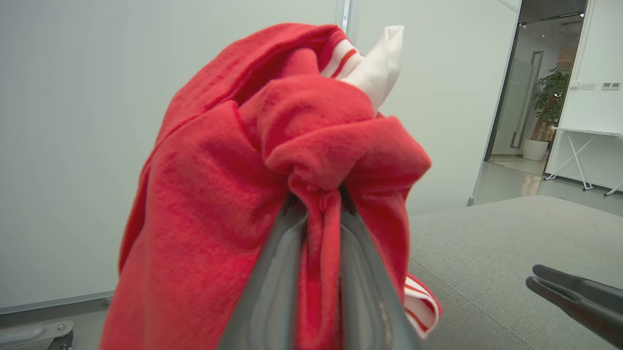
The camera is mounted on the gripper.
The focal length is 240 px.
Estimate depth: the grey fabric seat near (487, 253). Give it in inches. roughly 21.1 in
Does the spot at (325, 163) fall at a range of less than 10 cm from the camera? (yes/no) yes
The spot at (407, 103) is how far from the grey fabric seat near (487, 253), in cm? roughly 62.7 cm
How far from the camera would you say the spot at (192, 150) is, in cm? roughly 8.3 cm
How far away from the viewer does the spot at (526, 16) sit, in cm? roughly 325.2 cm
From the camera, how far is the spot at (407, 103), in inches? roughly 37.5 in
